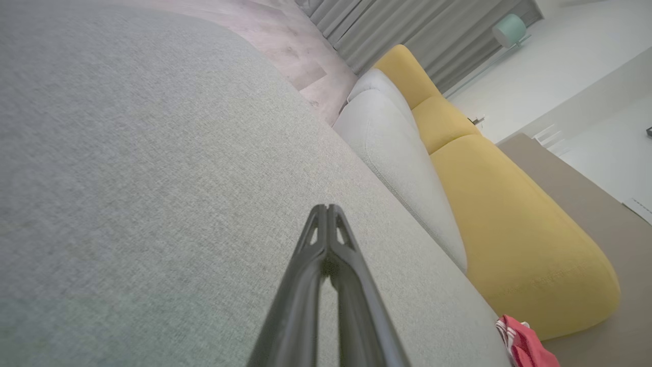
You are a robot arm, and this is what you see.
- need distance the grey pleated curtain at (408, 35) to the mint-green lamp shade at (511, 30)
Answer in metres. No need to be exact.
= 1.11
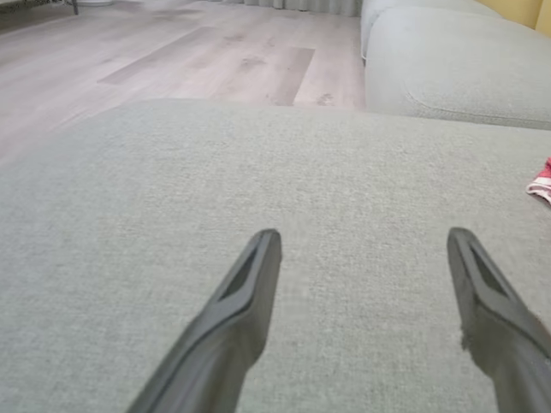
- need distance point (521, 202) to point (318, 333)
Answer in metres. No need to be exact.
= 0.18
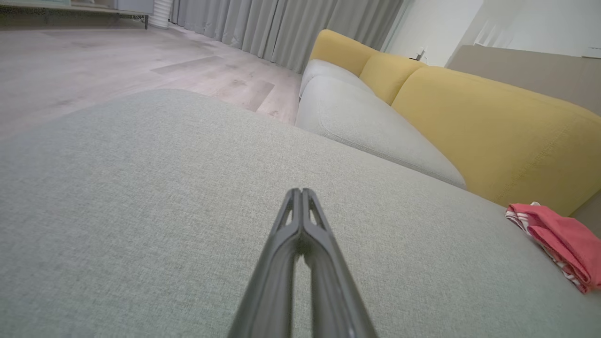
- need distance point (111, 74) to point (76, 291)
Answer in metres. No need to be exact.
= 1.54
